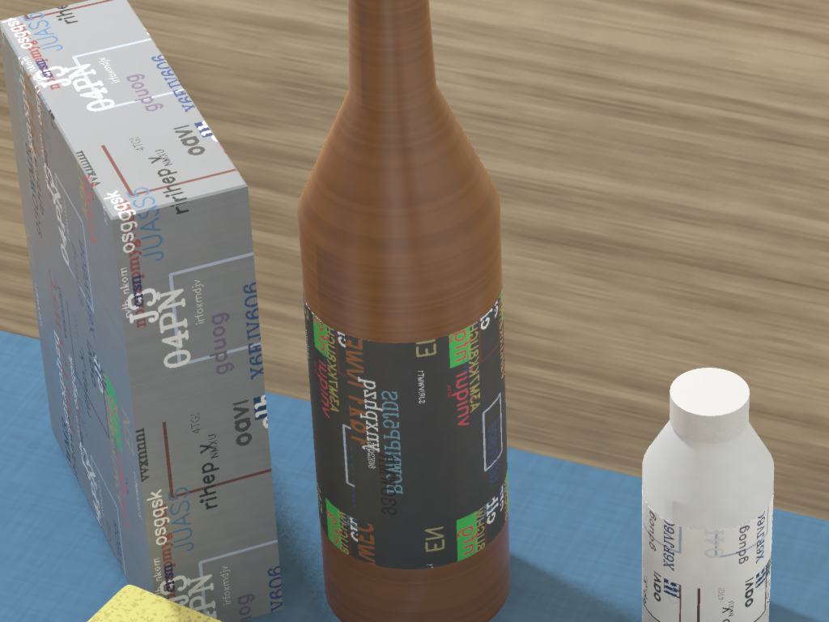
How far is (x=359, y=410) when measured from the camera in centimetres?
119.6

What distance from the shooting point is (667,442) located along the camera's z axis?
1204 millimetres

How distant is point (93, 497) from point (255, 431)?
13.0cm

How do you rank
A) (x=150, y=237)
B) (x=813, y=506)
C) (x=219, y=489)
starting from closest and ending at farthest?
(x=150, y=237) → (x=219, y=489) → (x=813, y=506)

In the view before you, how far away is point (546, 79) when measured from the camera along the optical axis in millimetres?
1402

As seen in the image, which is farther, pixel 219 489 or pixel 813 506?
pixel 813 506

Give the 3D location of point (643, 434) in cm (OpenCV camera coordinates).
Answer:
(10.8, 5.8, 149.6)

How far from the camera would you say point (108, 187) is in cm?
116.1

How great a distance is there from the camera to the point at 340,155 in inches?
45.36

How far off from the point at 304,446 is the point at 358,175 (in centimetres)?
24.6

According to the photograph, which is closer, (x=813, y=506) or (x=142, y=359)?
(x=142, y=359)

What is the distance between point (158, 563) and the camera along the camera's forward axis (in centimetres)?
124.1

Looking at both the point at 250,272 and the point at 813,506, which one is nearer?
the point at 250,272

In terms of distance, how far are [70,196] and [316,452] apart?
0.14 metres

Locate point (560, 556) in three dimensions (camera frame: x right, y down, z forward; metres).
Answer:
(0.060, 0.101, 1.300)

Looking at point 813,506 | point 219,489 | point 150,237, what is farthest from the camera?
point 813,506

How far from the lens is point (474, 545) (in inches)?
48.83

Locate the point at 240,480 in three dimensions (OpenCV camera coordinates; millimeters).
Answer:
(-68, 66, 1234)

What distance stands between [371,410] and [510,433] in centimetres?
34.3

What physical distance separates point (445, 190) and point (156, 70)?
0.14m

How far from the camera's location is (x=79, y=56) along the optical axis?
1237 mm

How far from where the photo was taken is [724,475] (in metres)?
1.20

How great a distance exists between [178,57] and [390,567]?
0.34m
